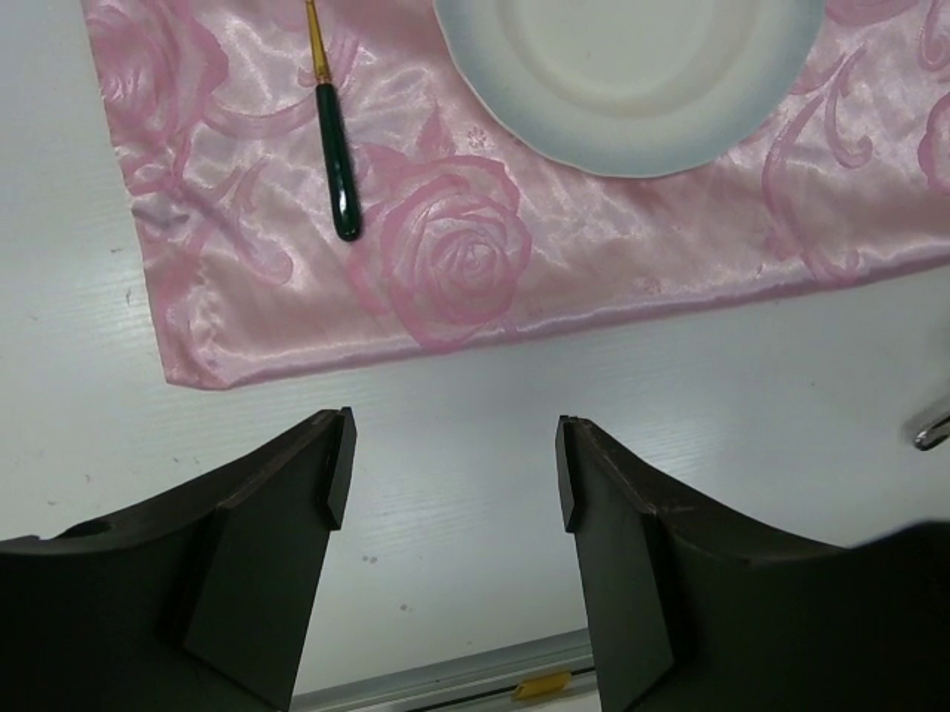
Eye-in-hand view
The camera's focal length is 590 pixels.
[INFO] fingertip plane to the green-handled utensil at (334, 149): 20.8 cm
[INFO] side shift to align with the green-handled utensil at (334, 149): Left by 7.2 cm
